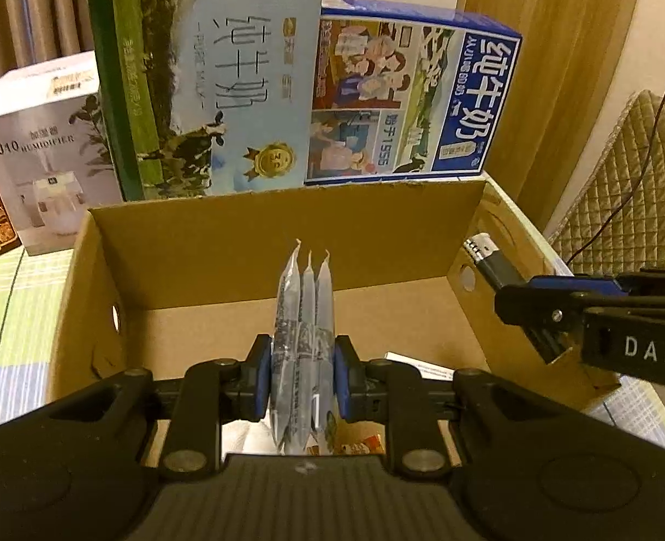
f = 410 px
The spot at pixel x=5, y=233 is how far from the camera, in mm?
The camera is 351 mm from the spot at pixel x=5, y=233.
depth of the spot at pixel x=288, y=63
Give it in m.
It's roughly 0.339 m from the lens.
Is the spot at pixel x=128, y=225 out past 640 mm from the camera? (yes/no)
no
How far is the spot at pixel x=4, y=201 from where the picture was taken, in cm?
Approximately 31.0 cm.
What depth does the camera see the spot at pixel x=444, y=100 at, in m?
Around 0.464 m.
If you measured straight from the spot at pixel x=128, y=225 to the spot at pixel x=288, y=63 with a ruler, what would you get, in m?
Around 0.204 m, point to point.
